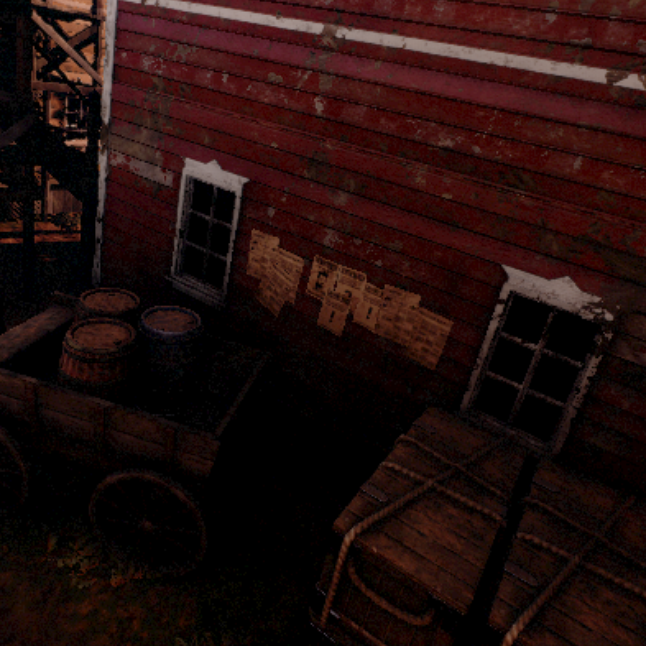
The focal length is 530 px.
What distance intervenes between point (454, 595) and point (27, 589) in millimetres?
3685

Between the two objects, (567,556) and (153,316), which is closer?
(567,556)

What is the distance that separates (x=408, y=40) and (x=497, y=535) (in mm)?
4224

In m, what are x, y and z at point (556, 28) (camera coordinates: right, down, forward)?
(1.85, -2.35, 4.01)

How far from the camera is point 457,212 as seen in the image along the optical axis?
4.83 m

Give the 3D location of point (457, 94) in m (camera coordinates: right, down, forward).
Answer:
(1.19, -2.04, 4.52)

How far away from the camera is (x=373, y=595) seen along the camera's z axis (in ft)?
12.4

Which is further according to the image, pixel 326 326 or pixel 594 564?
pixel 326 326

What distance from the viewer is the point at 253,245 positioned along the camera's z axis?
6114 millimetres

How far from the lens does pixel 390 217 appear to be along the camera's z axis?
518cm

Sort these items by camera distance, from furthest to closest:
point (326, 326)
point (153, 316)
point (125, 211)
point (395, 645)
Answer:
point (125, 211)
point (326, 326)
point (153, 316)
point (395, 645)

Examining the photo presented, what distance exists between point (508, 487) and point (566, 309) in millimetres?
1582

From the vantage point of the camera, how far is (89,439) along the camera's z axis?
485cm

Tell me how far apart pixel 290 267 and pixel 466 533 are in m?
3.24

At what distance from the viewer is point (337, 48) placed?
16.2 ft

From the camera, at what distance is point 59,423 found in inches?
189

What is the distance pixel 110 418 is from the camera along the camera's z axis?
15.2 ft

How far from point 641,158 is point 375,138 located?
2259 mm

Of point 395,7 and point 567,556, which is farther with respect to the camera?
point 395,7

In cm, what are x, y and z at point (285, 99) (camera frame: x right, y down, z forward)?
(-41, -239, 537)

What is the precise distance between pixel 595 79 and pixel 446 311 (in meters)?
2.32

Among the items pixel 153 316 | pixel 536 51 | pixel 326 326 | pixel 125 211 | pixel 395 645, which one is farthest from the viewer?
pixel 125 211

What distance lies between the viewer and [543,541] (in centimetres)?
399
